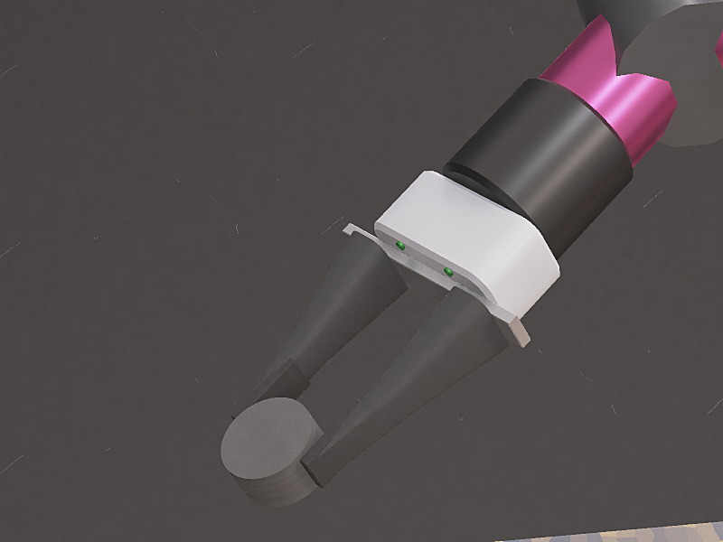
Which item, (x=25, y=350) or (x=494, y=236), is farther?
(x=25, y=350)

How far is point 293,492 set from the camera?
1300mm

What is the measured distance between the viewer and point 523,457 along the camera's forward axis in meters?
2.884

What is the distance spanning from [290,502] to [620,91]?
9.60 inches

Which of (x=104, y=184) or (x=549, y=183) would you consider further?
(x=104, y=184)

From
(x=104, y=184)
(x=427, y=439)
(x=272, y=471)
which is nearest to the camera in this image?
(x=272, y=471)

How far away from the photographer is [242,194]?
3.251 m

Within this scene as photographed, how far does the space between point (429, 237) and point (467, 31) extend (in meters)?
2.201

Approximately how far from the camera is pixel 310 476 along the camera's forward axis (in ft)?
4.260

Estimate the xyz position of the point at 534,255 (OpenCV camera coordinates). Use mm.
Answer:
(79, -7, 1314)

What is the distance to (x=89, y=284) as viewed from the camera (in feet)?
10.257

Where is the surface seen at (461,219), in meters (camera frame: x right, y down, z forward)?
(0.046, -0.023, 1.327)

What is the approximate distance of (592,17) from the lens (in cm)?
138.0

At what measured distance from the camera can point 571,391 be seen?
2963mm

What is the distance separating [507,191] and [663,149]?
6.582ft

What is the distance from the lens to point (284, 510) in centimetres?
282.9

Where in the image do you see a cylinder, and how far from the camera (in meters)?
(271, 451), 1.298 meters

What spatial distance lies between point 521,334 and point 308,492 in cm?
12.0
